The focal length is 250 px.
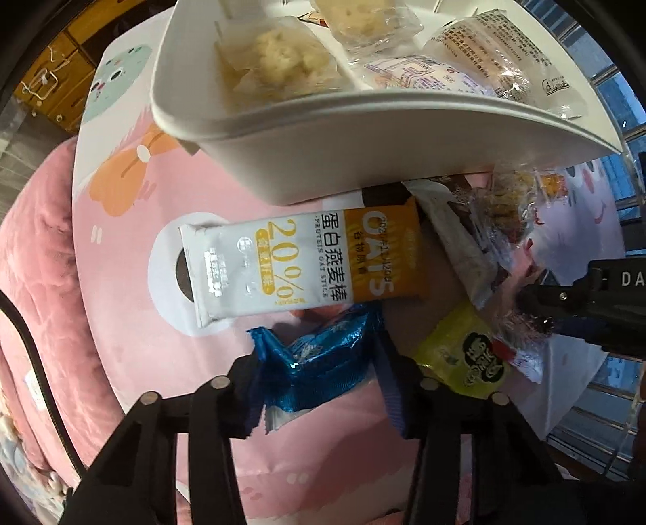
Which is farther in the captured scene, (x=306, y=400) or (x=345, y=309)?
(x=345, y=309)

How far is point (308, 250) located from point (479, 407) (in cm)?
9.3

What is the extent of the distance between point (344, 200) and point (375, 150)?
0.178ft

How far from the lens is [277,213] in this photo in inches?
5.01

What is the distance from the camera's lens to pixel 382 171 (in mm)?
100

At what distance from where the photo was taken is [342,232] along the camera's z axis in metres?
0.11

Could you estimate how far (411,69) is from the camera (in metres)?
0.10

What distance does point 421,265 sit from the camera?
113 mm

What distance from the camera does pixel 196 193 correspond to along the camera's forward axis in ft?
0.41

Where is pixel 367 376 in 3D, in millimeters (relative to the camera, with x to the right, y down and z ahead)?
(23, 52, 118)

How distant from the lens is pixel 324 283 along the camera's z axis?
10.9cm

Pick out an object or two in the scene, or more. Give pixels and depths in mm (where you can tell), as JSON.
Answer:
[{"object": "white divided tray", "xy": [363, 153], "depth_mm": 76}, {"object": "pink cushion", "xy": [36, 263]}, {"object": "blue foil snack packet", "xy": [318, 359], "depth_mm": 103}, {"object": "yellow-green snack", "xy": [468, 355], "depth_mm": 115}]

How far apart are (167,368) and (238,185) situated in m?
0.12

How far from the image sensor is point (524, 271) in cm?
13.6

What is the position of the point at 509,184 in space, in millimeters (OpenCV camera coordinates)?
(110, -52, 108)

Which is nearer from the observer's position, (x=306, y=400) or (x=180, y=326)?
(x=306, y=400)

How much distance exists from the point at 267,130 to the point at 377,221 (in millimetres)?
74

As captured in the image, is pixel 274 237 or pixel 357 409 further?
pixel 357 409
